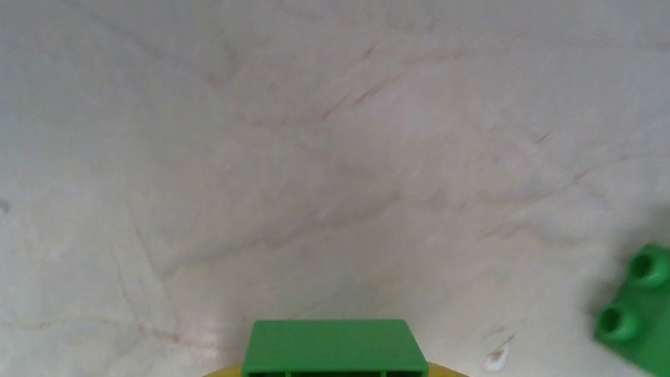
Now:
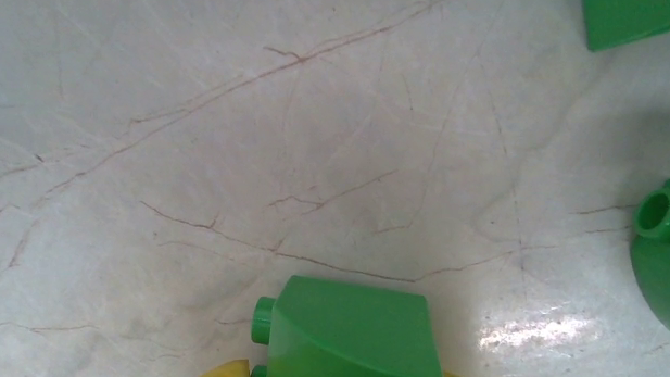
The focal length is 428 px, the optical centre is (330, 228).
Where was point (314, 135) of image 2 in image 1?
[645, 104]
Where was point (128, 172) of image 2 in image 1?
[498, 70]
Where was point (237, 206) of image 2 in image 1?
[565, 133]
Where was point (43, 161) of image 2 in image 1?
[434, 30]
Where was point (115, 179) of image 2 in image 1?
[484, 71]
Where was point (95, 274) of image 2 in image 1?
[425, 140]
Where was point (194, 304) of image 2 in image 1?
[494, 198]
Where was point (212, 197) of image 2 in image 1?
[551, 118]
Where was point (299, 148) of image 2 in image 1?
[630, 109]
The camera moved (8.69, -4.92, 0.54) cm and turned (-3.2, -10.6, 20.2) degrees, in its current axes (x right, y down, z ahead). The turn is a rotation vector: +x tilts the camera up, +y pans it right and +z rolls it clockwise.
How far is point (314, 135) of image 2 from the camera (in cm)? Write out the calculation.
Match in image 1: (645, 104)
Lens distortion: small
With the camera's turn undone = (645, 104) rotated by (3.2, 10.6, -20.2) degrees = (713, -83)
Disparity in x = 713 - 314 = 399 px
Pixels from centre = 713 - 330 = 383 px
Depth = (focal length * move right - pixels from centre * move ahead) / disparity = (428 * 8.69 - 383 * 0.54) / 399 = (3719.32 - 206.82) / 399 = 3512.5 / 399 = 8.8 cm
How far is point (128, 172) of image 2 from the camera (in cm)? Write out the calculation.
Match in image 1: (498, 70)
Lens distortion: small
With the camera's turn undone = (498, 70) rotated by (3.2, 10.6, -20.2) degrees = (522, -41)
Disparity in x = 522 - 128 = 394 px
Pixels from centre = 522 - 330 = 192 px
Depth = (focal length * move right - pixels from centre * move ahead) / disparity = (428 * 8.69 - 192 * 0.54) / 394 = (3719.32 - 103.68) / 394 = 3615.64 / 394 = 9.2 cm
